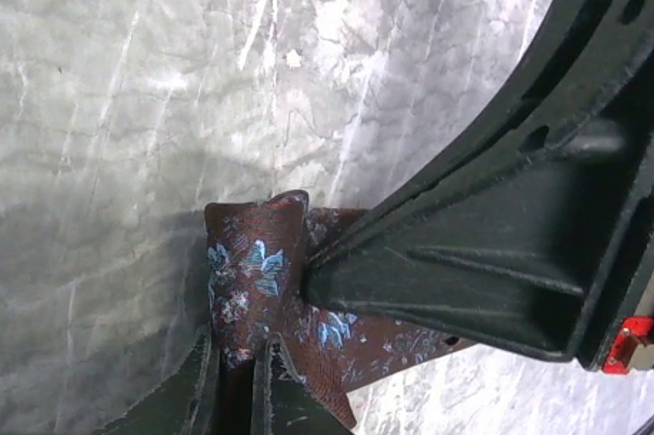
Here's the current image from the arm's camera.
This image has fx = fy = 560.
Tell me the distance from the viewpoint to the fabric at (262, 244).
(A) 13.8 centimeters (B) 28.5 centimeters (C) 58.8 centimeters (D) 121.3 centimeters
A
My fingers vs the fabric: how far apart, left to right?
0.4 centimeters to the right
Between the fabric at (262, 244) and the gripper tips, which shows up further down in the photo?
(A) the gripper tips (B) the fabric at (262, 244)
A
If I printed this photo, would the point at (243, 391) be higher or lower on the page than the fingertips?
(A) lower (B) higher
A
